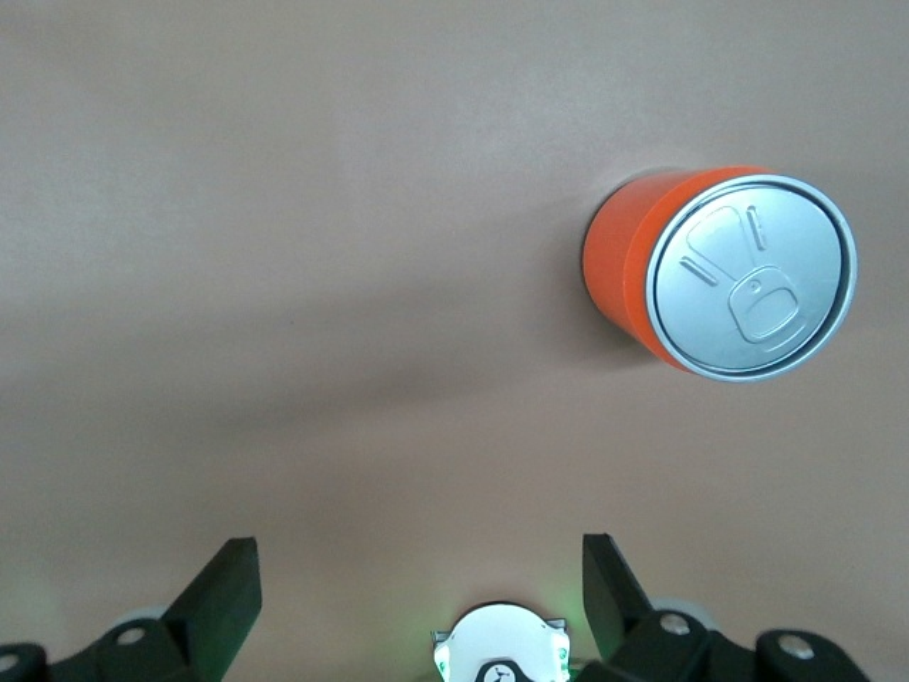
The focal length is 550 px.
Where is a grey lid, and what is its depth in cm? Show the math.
Location: (753, 270)
Edge pixels: (673, 355), (828, 201)
Size in the image = √((828 - 673)² + (355 - 201)²) = 218 px
Actual size ≈ 16.2 cm
Depth = focal length · actual size / size in the image = 550 · 16.2 / 218 = 40.9 cm
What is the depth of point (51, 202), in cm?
61.4
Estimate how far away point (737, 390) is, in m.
0.662
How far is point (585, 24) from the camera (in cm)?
55.8
